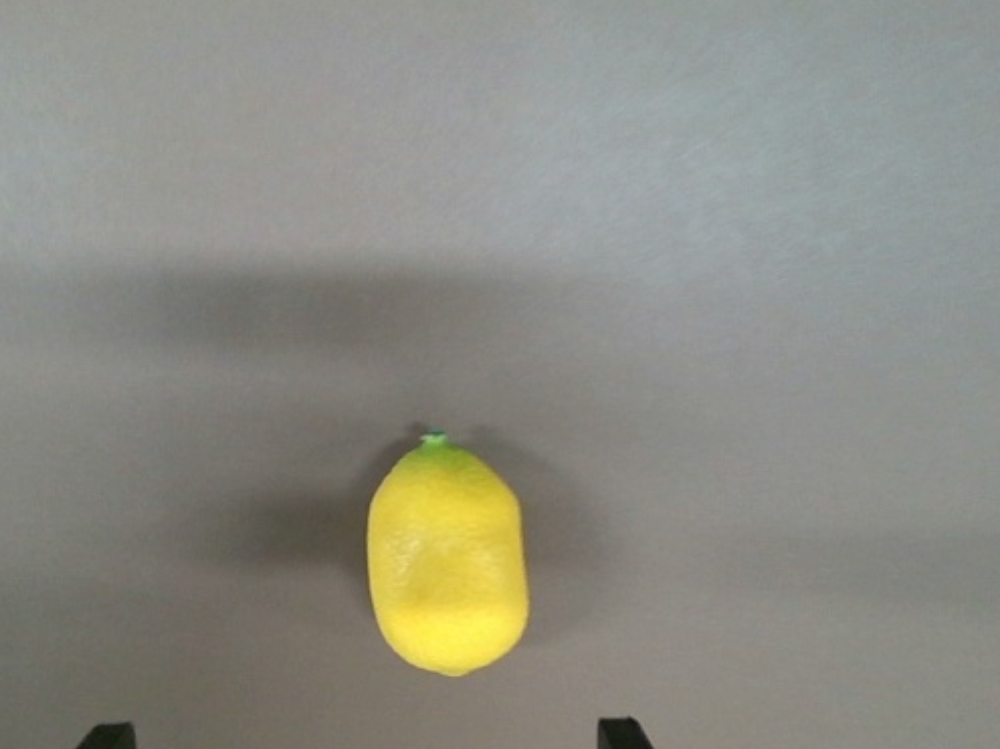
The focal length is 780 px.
- The lemon less wide than 84 millimetres?
- yes
- What would the lemon measure tip to tip?
- around 91 millimetres
- I'd like the distance from the camera to the lemon.
- around 268 millimetres
